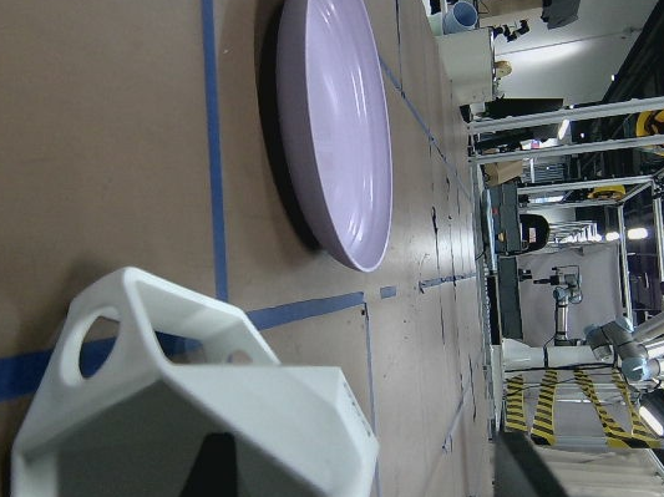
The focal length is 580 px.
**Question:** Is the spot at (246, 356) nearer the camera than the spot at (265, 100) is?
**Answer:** Yes

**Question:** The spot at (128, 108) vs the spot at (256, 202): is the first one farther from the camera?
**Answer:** No

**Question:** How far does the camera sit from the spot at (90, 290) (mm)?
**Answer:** 155

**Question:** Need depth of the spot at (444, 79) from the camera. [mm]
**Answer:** 1256

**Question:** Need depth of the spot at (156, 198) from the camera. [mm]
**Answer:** 200

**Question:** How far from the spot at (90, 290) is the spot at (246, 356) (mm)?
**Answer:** 81

